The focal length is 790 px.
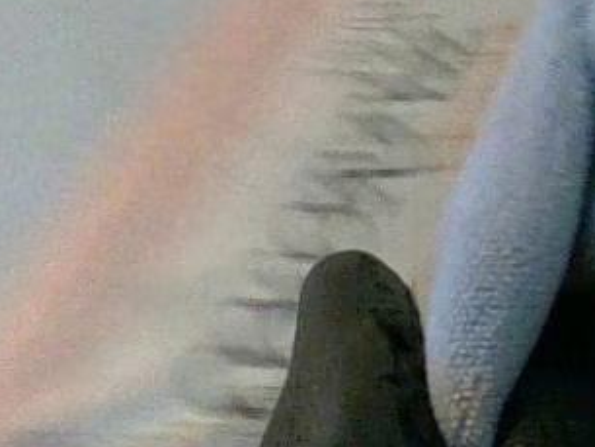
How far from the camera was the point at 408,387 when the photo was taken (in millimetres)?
66

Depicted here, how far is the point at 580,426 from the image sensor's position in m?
0.062

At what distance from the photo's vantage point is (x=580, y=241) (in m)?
0.070

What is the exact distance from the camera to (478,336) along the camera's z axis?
0.066 meters

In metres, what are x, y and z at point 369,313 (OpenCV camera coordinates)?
(0.007, 0.008, 0.073)

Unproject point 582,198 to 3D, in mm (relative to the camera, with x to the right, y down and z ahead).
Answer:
(26, -2, 69)

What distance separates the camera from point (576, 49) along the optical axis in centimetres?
7.2

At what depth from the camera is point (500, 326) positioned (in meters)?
0.066

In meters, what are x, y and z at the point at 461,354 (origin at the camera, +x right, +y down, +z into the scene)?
(0.014, 0.011, 0.066)

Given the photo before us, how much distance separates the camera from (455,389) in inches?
2.57

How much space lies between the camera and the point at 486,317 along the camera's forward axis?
0.067m

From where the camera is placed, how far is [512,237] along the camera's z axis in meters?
0.068
